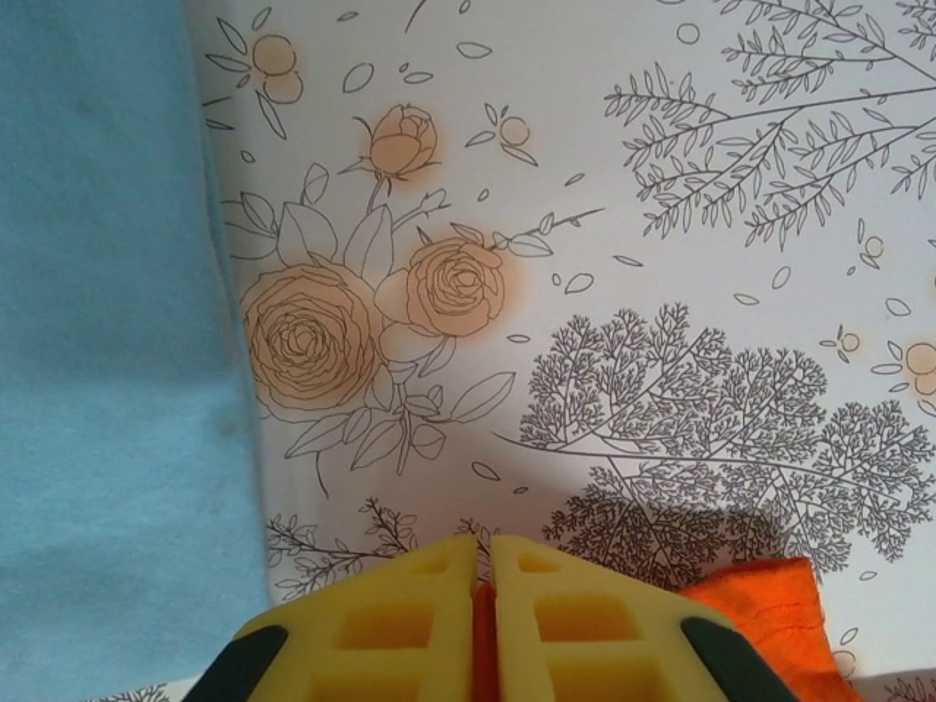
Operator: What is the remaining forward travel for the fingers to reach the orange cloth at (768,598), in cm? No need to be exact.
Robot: ~5 cm.
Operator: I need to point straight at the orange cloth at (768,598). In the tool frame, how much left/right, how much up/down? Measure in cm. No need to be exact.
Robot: 8 cm to the right and 6 cm down.
